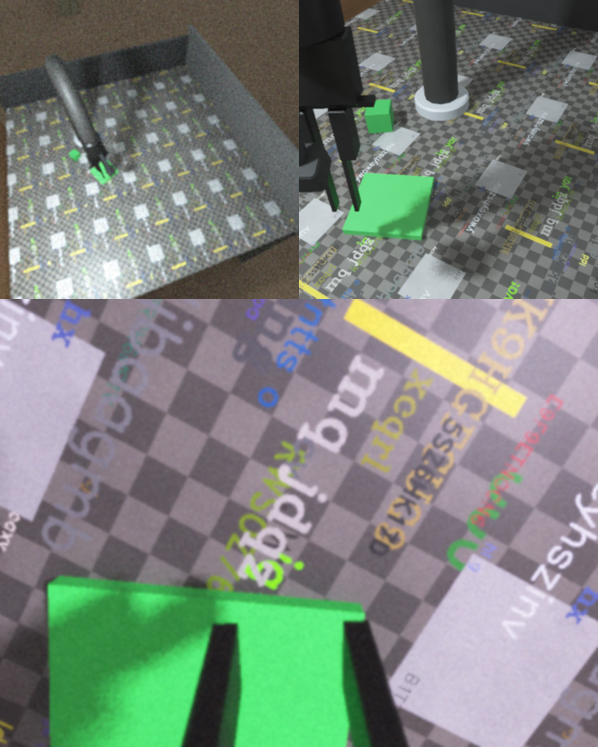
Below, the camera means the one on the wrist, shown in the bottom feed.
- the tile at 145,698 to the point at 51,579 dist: 47 mm
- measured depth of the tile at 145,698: 169 mm
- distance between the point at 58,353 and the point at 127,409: 24 mm
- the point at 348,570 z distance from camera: 171 mm
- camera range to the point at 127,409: 158 mm
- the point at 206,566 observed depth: 169 mm
